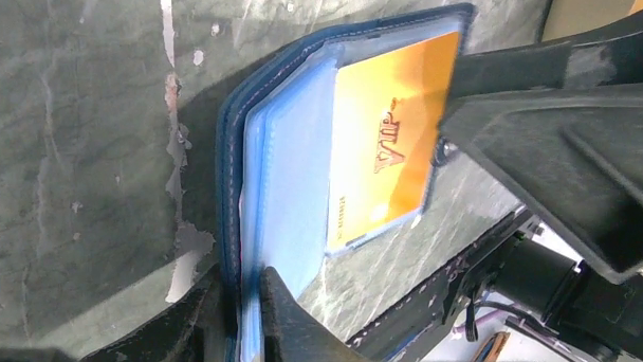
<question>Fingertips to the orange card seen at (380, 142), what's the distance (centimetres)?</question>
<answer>6.9 centimetres</answer>
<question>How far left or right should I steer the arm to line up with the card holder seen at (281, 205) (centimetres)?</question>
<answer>Right 1.2 centimetres</answer>
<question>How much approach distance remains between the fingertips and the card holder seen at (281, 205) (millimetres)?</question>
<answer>7 millimetres</answer>
